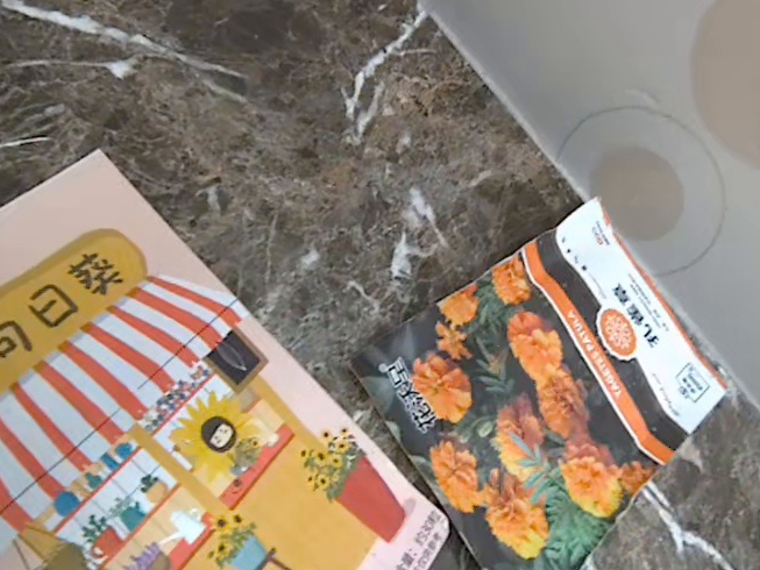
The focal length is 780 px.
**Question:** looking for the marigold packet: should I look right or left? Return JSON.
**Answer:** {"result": "right"}

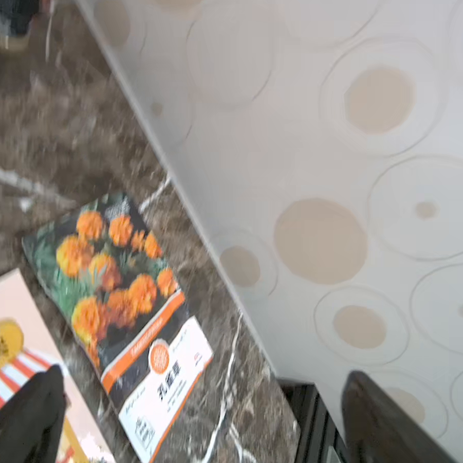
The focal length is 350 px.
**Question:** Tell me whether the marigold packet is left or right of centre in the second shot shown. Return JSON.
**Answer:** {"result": "left"}

